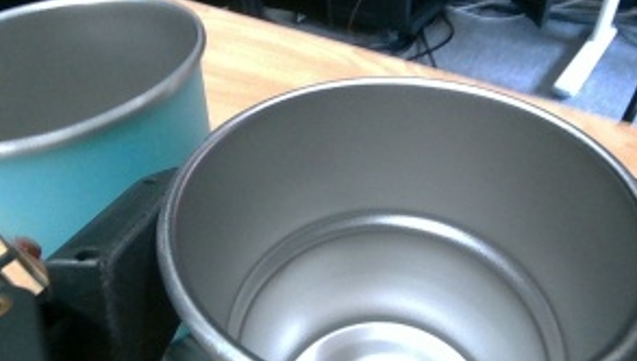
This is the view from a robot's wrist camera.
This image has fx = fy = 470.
- Looking at this photo, what's the depth of point (266, 244), in centimeters?
- Around 11.0 cm
- Tell which is farther away: point (3, 125) or point (22, 148).
- Point (3, 125)
- From the camera, how far is point (364, 312), in centimeters?
- Around 13.0 cm
